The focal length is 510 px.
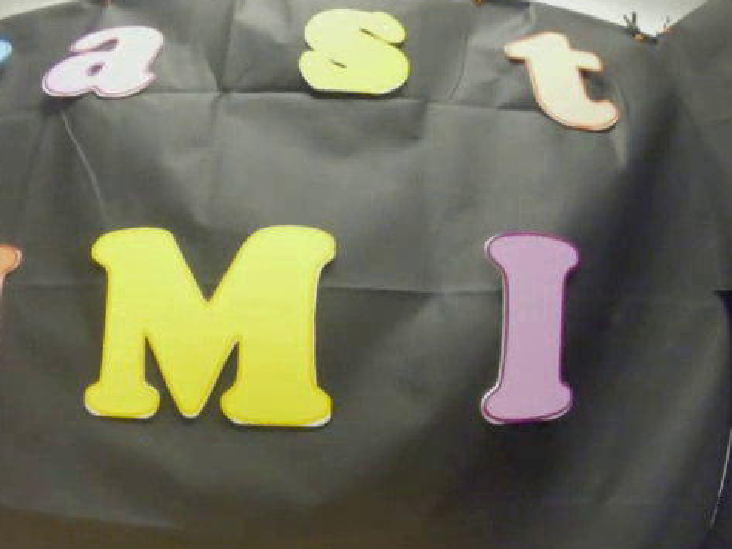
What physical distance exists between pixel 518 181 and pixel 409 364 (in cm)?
36.9

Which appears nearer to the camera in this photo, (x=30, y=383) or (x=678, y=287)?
(x=30, y=383)

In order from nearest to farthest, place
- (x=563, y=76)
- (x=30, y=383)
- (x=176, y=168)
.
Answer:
(x=30, y=383), (x=176, y=168), (x=563, y=76)

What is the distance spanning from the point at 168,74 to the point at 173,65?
2.5cm

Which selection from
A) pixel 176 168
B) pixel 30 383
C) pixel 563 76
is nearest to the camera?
pixel 30 383

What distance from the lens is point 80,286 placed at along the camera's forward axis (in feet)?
2.078

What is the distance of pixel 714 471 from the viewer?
71.2 centimetres

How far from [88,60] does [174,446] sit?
755mm

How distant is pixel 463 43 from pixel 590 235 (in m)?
0.441

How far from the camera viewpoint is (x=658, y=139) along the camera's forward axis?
0.844 metres

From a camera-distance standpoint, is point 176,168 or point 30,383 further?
point 176,168

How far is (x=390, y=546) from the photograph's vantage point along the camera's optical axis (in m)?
0.602

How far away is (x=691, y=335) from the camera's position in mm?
757

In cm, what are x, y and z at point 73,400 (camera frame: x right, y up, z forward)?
(-39.4, -17.4, 58.5)

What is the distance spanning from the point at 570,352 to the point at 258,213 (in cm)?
49.6

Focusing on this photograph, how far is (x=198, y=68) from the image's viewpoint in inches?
29.47

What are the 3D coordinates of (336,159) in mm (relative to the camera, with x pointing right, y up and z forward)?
(-36, 192, 727)

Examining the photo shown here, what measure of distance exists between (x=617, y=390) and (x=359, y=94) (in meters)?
0.643

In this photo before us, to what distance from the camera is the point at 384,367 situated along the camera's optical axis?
65.3cm

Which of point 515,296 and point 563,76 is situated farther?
point 563,76

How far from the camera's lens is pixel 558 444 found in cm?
67.1

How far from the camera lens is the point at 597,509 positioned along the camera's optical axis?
65.8 centimetres

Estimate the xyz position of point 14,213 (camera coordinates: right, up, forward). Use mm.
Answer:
(-525, 147, 654)
